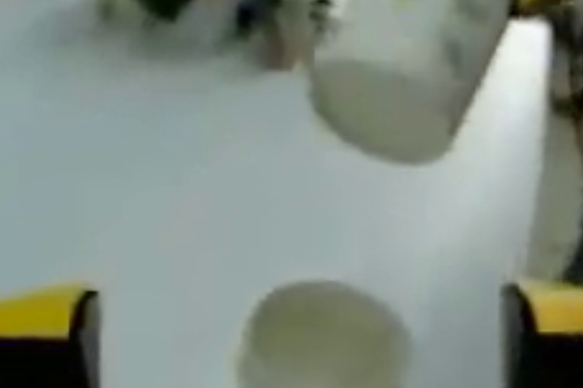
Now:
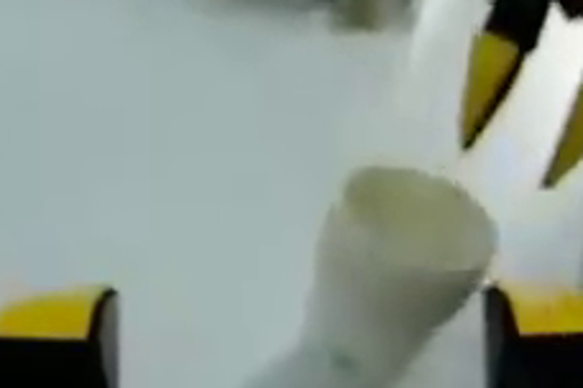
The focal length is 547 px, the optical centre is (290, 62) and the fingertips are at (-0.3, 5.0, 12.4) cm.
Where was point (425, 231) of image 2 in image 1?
[336, 358]
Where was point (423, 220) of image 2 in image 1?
[334, 346]
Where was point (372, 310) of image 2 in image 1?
out of view
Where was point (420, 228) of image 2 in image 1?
[331, 355]
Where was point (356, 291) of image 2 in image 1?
out of view
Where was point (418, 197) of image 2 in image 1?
[329, 318]
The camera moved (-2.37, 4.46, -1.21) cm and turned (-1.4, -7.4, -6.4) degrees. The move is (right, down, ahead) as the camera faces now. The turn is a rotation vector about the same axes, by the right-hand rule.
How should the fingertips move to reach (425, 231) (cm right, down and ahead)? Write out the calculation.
Match in image 1: (336, 358)
Lens distortion: too large to triangulate
Depth ≈ 23.5 cm
Right of the camera ≈ 6.1 cm
Down from the camera ≈ 7.7 cm
Offset = (right, down, depth) − fingertips = (6.1, 7.7, 23.5) − (-0.3, 5.0, 12.4) = (6.4, 2.7, 11.1) cm
Would closing now pinch that exact spot? no
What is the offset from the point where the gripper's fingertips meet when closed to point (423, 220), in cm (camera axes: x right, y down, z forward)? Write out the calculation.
Match in image 1: (334, 346)
Lens distortion: too large to triangulate
Depth ≈ 23.8 cm
Right of the camera ≈ 6.1 cm
Down from the camera ≈ 7.3 cm
Offset = (right, down, depth) − fingertips = (6.1, 7.3, 23.8) − (-0.3, 5.0, 12.4) = (6.4, 2.3, 11.4) cm
Would closing now pinch that exact spot? no
